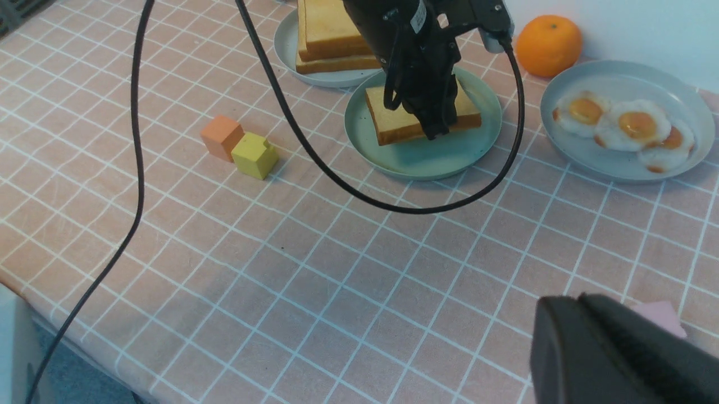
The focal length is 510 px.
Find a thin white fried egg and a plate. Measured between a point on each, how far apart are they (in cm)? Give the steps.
Thin white fried egg: pixel (577, 113), depth ≈ 61.2 cm
Plate: pixel (622, 80), depth ≈ 64.2 cm
Offset across the image ≈ 8.3 cm
Depth offset = 64.2 − 61.2 = 3.0 cm
Distance = √(offset across the image² + depth offset²) = √(8.3² + 3.0²) = 8.8 cm
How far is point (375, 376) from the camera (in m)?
0.460
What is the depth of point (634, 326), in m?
0.094
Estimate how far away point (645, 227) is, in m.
0.528
